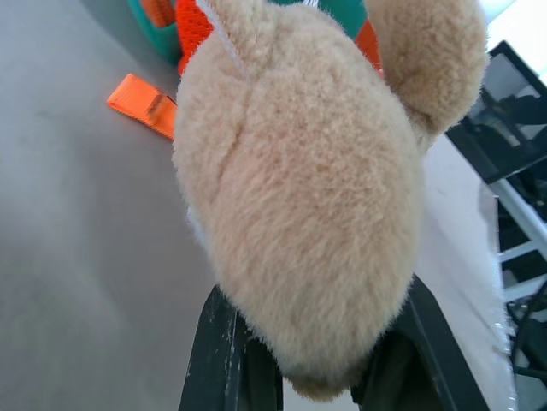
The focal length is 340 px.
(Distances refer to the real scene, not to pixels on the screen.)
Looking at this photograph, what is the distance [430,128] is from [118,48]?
152 millimetres

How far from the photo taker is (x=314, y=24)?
64 mm

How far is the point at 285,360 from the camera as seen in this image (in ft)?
0.19

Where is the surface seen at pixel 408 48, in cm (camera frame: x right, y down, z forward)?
(3.0, -3.6, 7.5)

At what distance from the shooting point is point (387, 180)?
57 millimetres

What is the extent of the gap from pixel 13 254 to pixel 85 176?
35 mm

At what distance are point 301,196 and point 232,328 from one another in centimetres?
2.7

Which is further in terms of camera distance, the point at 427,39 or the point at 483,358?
the point at 483,358

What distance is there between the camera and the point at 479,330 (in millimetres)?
263

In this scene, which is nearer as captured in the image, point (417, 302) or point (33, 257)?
point (417, 302)

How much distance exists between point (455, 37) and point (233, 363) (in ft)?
0.26

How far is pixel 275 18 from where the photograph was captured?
6.2 centimetres

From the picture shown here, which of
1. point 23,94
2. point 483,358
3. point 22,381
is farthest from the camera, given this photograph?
point 483,358

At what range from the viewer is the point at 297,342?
57mm

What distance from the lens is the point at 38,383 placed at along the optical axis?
0.271ft

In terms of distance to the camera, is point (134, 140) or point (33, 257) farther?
point (134, 140)

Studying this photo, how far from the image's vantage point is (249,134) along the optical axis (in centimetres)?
5.8

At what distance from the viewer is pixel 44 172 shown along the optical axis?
4.29 inches

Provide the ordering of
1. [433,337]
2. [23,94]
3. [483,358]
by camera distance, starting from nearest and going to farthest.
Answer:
[433,337] < [23,94] < [483,358]

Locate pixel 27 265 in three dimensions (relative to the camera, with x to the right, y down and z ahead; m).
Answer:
(-0.069, 0.016, 0.093)

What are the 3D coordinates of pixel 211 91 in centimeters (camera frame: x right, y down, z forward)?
(-1.1, -2.1, 6.1)
